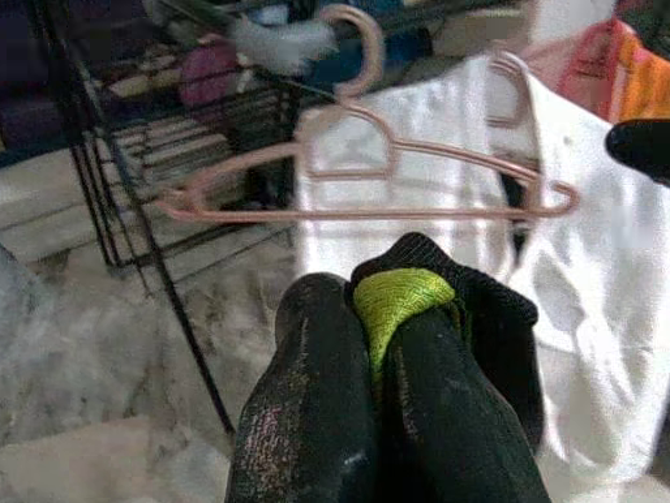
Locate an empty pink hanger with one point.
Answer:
(359, 215)

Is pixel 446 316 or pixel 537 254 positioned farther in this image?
pixel 537 254

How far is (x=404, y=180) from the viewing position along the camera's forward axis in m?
0.586

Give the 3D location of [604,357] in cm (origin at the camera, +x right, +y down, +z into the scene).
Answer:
(30.4, 12.1, 60.0)

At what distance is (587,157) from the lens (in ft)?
1.755

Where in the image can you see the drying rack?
(151,137)

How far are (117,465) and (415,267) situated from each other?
3.645 ft

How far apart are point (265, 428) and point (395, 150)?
0.530 m

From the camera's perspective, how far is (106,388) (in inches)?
46.76

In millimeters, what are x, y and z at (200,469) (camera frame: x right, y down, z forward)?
(-261, 422, 1001)

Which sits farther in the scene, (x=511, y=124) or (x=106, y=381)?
(x=106, y=381)

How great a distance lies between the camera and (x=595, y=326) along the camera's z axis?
59.2cm

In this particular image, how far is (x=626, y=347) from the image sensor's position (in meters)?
0.592

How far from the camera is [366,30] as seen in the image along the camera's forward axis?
39.2 centimetres

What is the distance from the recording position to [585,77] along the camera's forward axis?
64.5 centimetres

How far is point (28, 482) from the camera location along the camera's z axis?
99.8cm

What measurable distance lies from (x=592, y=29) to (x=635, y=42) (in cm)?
5.0

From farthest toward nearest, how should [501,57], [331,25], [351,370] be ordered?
[501,57], [331,25], [351,370]

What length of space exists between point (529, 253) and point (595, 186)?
0.302ft
